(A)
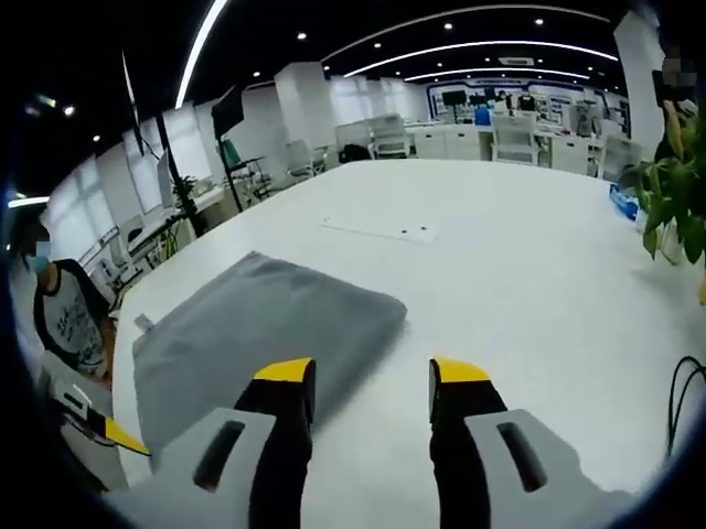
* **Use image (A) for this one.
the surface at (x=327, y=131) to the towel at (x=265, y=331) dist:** 183.6 inches.
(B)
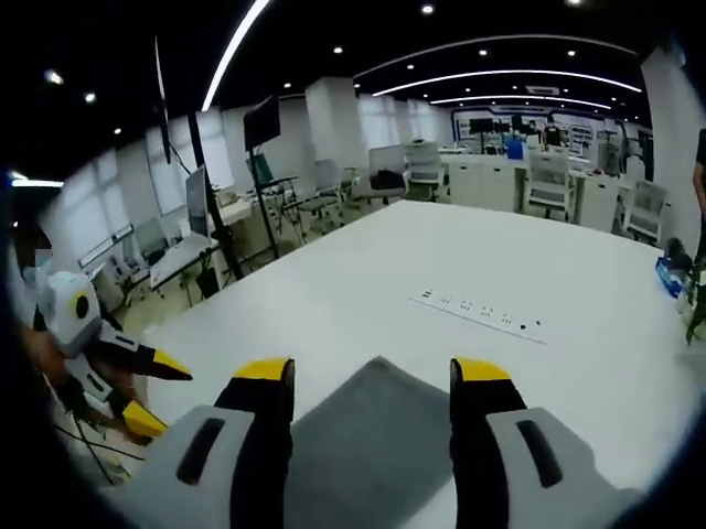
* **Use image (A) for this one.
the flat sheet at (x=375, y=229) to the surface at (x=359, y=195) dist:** 9.1 inches.
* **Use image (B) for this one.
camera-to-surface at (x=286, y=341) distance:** 15.6 inches.
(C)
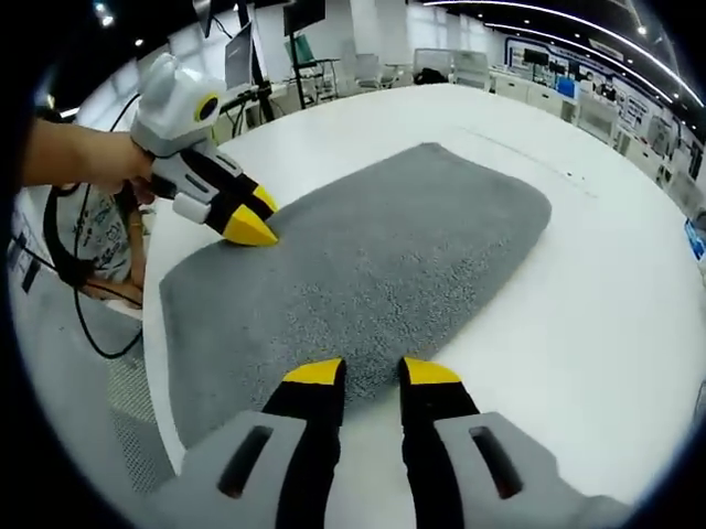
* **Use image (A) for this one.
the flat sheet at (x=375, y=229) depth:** 16.4 inches.
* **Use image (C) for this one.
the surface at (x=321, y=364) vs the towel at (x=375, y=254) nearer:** The surface at (x=321, y=364).
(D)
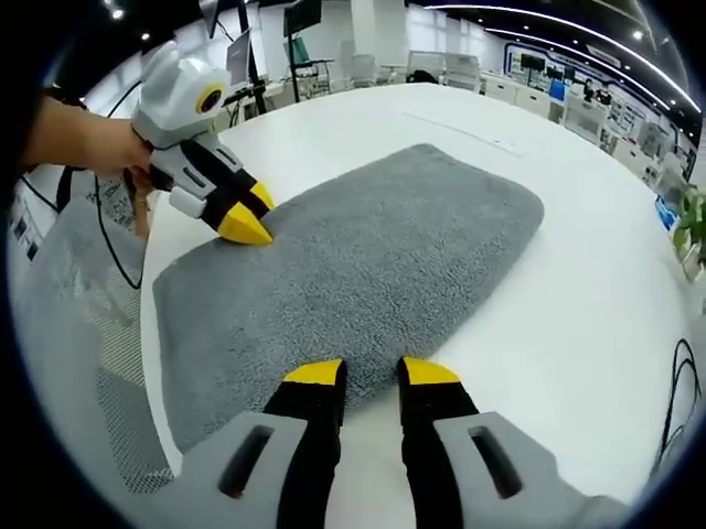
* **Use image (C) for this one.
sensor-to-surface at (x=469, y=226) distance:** 6.8 inches.
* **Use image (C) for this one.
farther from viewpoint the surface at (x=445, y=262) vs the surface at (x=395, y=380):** The surface at (x=445, y=262).
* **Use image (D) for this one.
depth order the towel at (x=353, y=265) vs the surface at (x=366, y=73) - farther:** The surface at (x=366, y=73).
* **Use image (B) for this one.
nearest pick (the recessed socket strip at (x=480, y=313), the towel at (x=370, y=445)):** The towel.
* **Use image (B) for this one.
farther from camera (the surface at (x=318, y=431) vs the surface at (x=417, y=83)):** The surface at (x=417, y=83).
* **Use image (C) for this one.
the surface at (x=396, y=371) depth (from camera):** 4.5 inches.
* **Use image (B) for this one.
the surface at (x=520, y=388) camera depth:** 8.9 inches.
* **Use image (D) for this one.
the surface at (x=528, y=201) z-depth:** 7.4 inches.
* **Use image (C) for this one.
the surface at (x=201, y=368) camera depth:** 4.6 inches.
